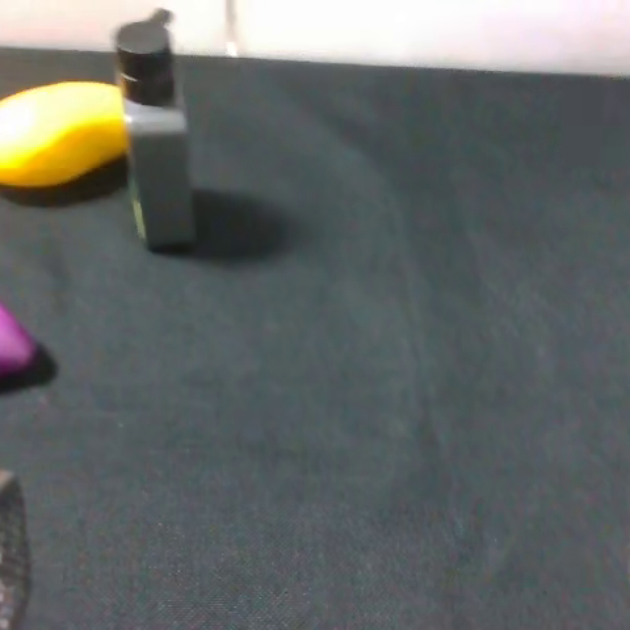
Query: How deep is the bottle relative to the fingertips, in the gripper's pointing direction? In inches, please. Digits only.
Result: 14.3
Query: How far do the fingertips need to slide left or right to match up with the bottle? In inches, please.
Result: left 3.5
